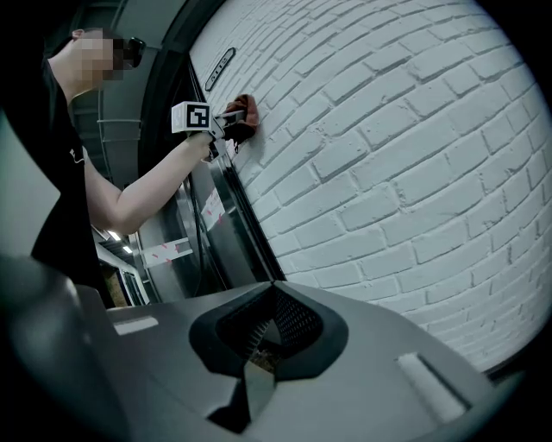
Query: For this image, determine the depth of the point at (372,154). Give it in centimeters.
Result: Maybe 20.2 cm.
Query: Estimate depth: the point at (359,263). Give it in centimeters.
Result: 25.5 cm or so.
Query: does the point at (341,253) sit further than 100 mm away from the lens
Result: Yes.
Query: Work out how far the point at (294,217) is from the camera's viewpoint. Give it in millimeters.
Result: It's roughly 335 mm from the lens.
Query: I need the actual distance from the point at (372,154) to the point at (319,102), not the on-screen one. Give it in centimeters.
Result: I'd say 16.9 cm.
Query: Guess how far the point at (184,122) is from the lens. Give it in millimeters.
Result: 197 mm, roughly.
